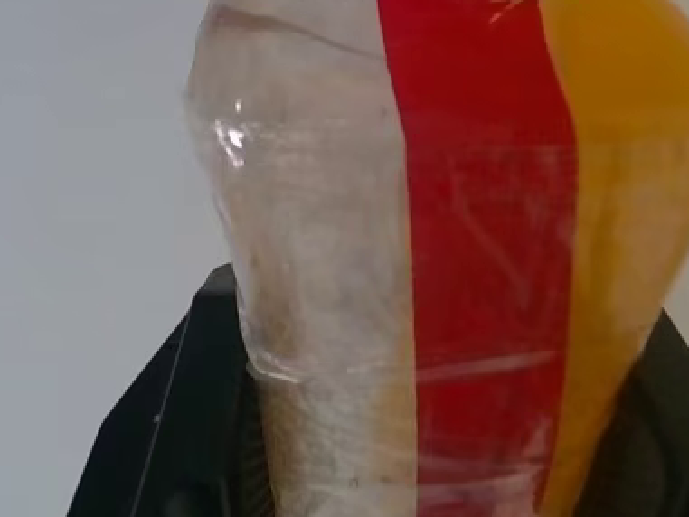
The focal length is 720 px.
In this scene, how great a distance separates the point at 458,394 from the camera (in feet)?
0.21

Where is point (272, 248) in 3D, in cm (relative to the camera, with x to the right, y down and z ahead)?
(-0.6, -0.1, 6.4)

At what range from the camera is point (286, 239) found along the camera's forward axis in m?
0.06

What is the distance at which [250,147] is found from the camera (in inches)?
2.37

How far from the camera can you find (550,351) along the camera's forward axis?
6.3 centimetres

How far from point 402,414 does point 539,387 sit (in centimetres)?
1.2

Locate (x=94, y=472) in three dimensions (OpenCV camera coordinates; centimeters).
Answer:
(-2.1, 1.8, 6.3)

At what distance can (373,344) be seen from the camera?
6.2 cm

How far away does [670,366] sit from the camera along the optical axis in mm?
68

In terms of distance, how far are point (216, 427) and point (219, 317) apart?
1.4cm

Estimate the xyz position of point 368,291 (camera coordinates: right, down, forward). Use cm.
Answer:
(0.2, 0.3, 6.1)

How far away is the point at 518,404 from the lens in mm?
65

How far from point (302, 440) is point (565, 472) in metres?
0.03

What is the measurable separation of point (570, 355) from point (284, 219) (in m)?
0.03

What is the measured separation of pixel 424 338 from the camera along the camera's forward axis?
0.06m

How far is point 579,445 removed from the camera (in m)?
0.07
